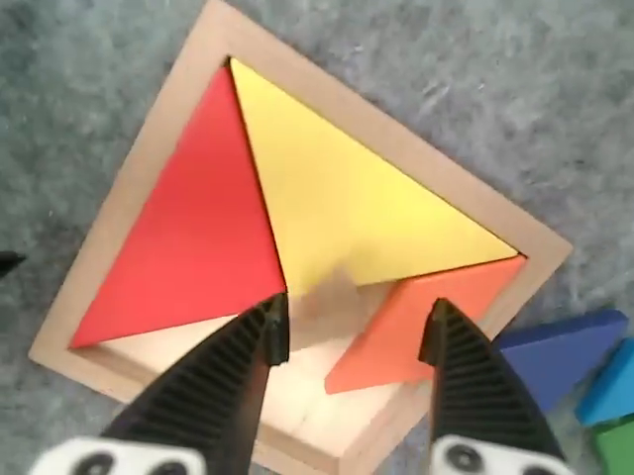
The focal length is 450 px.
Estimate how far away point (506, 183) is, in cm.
13.8
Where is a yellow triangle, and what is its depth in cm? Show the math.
Pixel: (347, 198)
Edge pixels: (287, 285), (376, 154)
Span in the image = √((376 − 287)² + (285 − 154)²) = 158 px
Actual span ≈ 4.7 cm
Depth = focal length × actual span / span in the image = 450 × 4.7 / 158 = 13.4 cm
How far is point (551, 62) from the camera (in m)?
0.128
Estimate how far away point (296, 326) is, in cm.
14.4
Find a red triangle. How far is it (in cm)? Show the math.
Pixel: (179, 248)
Edge pixels: (145, 204), (283, 278)
Span in the image = √((283 − 145)² + (278 − 204)²) = 157 px
Actual span ≈ 4.5 cm
Depth = focal length × actual span / span in the image = 450 × 4.5 / 157 = 12.9 cm
